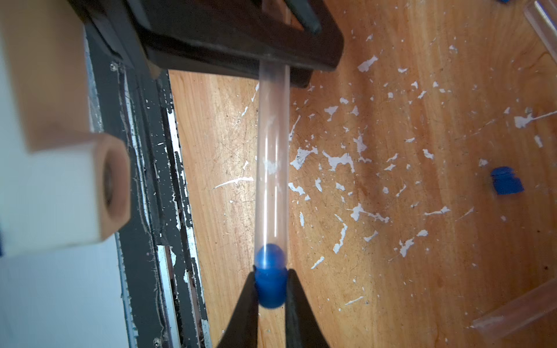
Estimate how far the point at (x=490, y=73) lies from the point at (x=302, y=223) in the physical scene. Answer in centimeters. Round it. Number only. 22
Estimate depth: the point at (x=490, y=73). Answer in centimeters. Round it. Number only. 18
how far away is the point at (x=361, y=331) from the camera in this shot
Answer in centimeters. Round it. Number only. 21
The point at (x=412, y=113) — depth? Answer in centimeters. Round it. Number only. 19
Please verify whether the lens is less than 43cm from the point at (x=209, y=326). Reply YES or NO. YES
